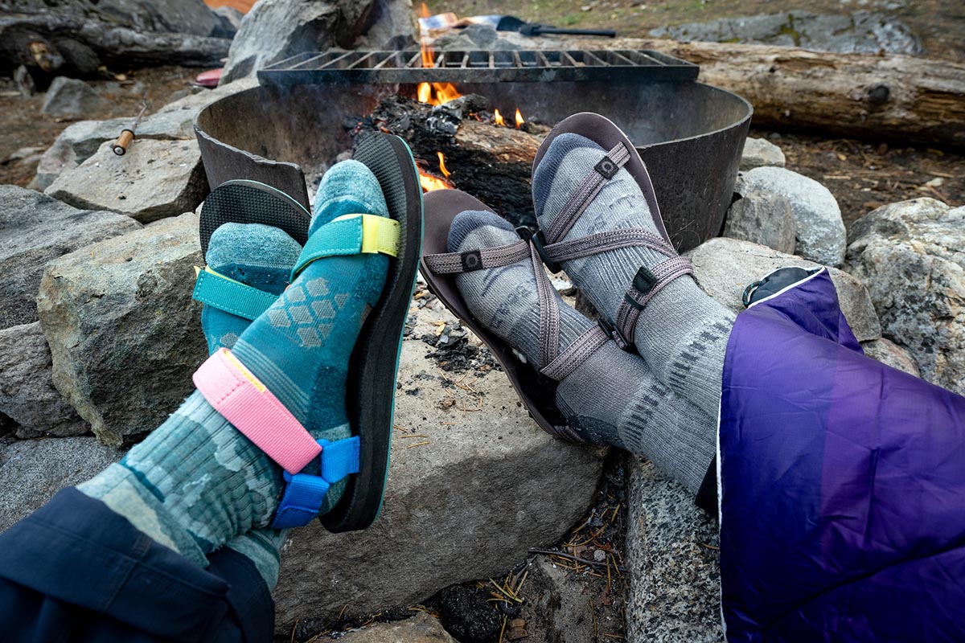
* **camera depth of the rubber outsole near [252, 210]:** 61 centimetres
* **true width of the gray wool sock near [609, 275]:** 7 centimetres
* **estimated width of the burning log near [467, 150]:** 12 centimetres
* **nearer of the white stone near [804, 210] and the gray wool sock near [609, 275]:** The gray wool sock
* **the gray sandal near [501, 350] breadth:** 8 centimetres
